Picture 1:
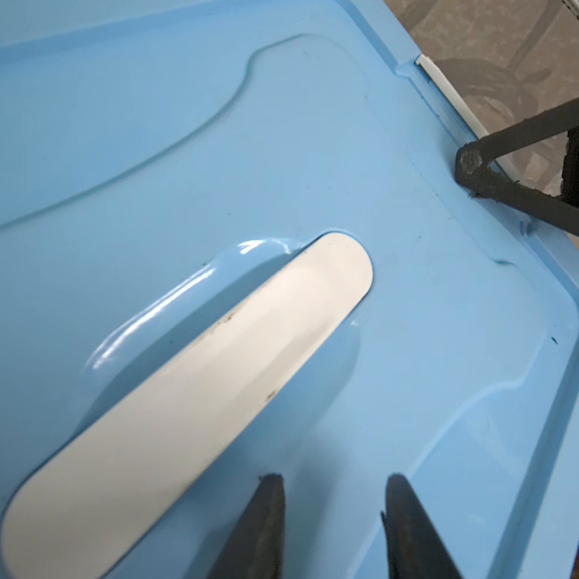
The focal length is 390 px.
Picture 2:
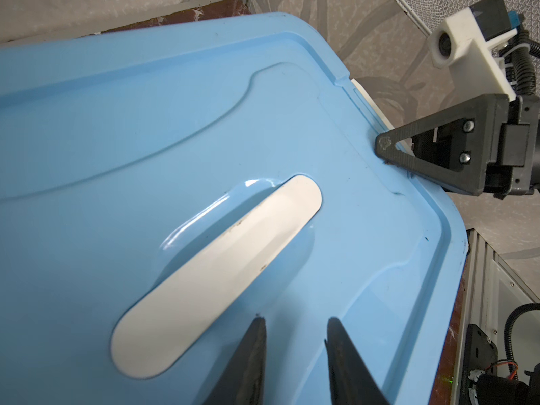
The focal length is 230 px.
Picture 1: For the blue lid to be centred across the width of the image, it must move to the right.
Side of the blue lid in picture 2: left.
